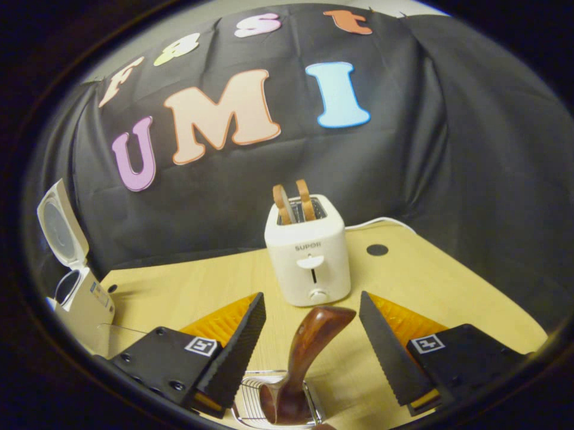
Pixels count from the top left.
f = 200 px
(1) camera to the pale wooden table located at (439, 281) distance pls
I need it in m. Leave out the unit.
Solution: 0.269
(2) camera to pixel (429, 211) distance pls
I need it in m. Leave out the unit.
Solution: 0.554
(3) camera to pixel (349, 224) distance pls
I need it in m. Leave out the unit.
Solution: 0.599
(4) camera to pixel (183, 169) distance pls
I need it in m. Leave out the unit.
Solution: 0.573
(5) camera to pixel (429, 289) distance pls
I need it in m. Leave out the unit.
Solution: 0.263
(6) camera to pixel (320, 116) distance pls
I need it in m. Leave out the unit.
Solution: 0.517
